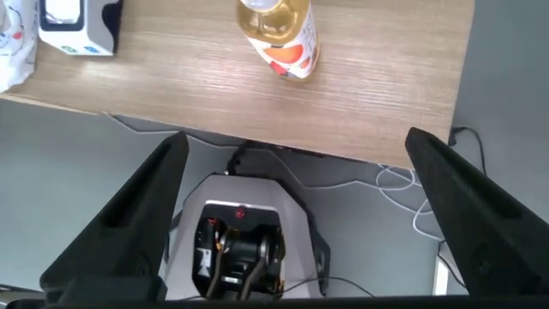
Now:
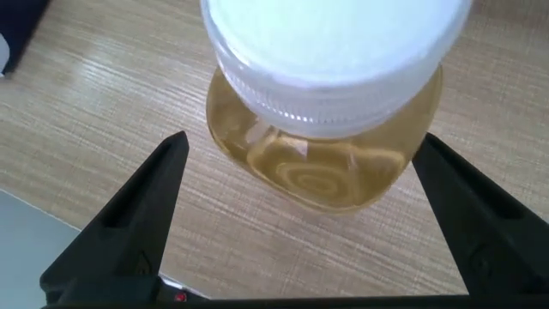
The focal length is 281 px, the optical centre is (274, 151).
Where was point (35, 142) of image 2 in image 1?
[143, 86]
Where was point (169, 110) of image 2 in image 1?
[210, 49]
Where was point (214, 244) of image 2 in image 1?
[251, 111]
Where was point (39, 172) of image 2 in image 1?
[150, 101]
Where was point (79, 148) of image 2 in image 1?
[167, 83]
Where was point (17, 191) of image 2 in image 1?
[142, 113]
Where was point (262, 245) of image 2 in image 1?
[275, 104]
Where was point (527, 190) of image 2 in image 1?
[410, 41]
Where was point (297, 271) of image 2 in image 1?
[295, 112]
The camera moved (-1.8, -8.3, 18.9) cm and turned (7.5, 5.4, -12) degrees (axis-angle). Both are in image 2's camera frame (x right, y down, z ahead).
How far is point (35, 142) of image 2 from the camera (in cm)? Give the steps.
In image 1: (143, 86)
Lens distortion: small
Without the rotation = (143, 86) rotated by (-7.5, -5.4, 12) degrees = (127, 93)
Disparity in x = 127 - 35 = 92 px
Pixels from centre = 127 - 274 = -147 px
Depth = (focal length × move right - pixels from centre × move ahead) / disparity = (281 × (-1.8) - (-147) × 18.9) / 92 = (-505.8 - (-2778.3)) / 92 = 2272.5 / 92 = 24.7 cm
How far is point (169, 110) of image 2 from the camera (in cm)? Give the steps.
In image 1: (210, 49)
Lens distortion: small
Without the rotation = (210, 49) rotated by (-7.5, -5.4, 12) degrees = (204, 74)
Disparity in y = 74 - 110 = -36 px
Pixels from centre = 74 - 151 = -77 px
Depth = (focal length × move down - pixels from centre × move ahead) / disparity = (281 × (-8.3) - (-77) × 18.9) / (-36) = (-2332.3 - (-1455.3)) / (-36) = -877 / (-36) = 24.4 cm
